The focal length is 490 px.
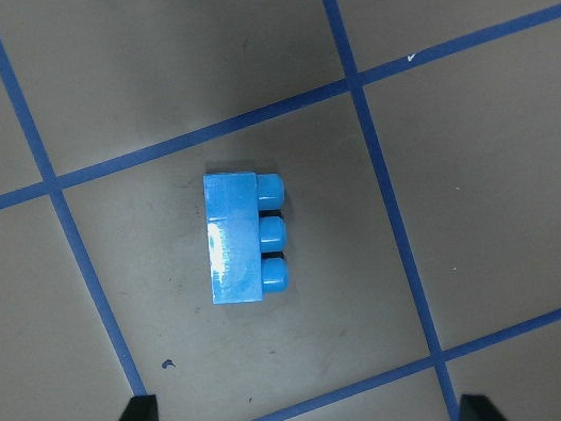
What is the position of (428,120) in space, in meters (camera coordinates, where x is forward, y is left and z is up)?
(0.387, -0.114, 0.069)

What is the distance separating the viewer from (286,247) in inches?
15.24

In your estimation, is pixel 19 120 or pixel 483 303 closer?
pixel 19 120

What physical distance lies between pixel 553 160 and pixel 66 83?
379 mm

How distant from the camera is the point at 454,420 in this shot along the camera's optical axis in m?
0.42

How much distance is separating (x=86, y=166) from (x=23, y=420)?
20.8 centimetres

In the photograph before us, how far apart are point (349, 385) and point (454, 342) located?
0.309 ft

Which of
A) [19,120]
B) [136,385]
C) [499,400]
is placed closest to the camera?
[19,120]

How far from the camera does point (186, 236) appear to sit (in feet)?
1.24

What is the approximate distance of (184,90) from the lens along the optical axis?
366 mm

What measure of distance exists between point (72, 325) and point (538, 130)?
39.6cm

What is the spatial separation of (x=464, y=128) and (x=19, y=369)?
39.5 centimetres

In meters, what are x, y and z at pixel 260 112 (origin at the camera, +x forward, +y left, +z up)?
(0.373, 0.015, 0.073)

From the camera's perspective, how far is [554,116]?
0.40 m

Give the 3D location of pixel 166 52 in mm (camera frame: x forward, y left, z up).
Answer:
(362, 83, 115)

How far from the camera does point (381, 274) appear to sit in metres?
0.40

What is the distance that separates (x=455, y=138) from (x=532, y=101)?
0.223ft

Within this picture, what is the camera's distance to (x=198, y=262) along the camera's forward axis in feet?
1.25

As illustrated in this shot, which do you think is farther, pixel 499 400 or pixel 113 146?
pixel 499 400

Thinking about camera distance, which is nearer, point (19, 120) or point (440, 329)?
point (19, 120)

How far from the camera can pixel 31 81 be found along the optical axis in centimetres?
35.5

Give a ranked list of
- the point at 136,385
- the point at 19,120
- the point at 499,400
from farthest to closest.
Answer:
1. the point at 499,400
2. the point at 136,385
3. the point at 19,120

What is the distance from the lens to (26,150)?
1.181ft
